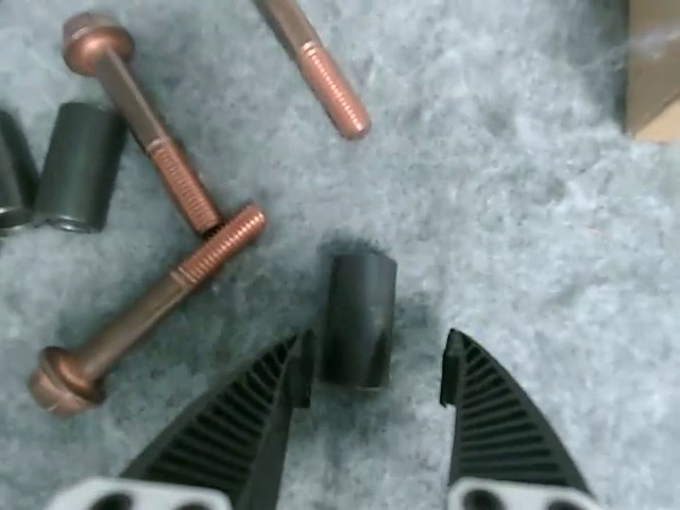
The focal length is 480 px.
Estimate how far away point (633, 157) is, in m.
0.139
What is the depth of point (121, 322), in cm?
12.7
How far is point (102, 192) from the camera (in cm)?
13.4
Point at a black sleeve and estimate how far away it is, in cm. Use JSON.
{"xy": [358, 317], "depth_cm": 12.1}
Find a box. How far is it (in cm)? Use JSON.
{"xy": [653, 64], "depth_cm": 12.8}
